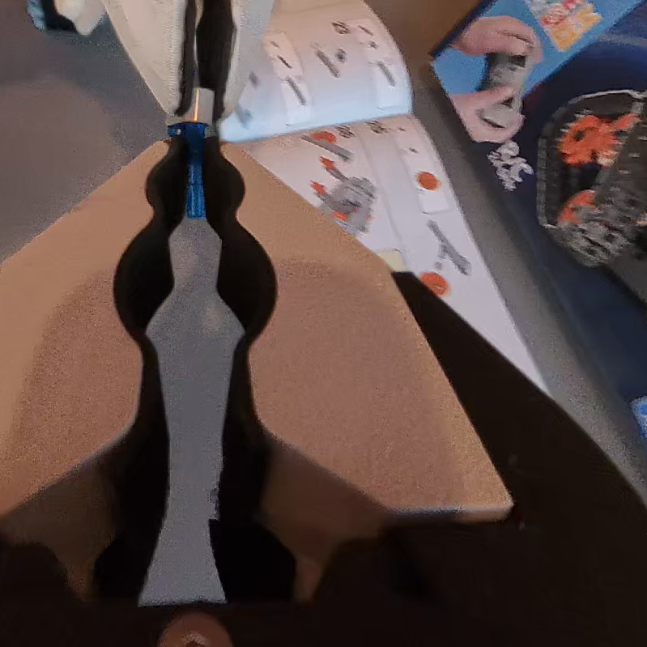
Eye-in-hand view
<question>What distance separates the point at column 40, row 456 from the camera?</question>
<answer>2.7in</answer>
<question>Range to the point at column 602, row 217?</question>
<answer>13.5in</answer>
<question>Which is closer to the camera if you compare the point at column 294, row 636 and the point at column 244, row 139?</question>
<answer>the point at column 294, row 636</answer>
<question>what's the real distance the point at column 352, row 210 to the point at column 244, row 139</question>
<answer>3.1in</answer>
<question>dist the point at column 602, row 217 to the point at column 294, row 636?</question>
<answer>12.8in</answer>
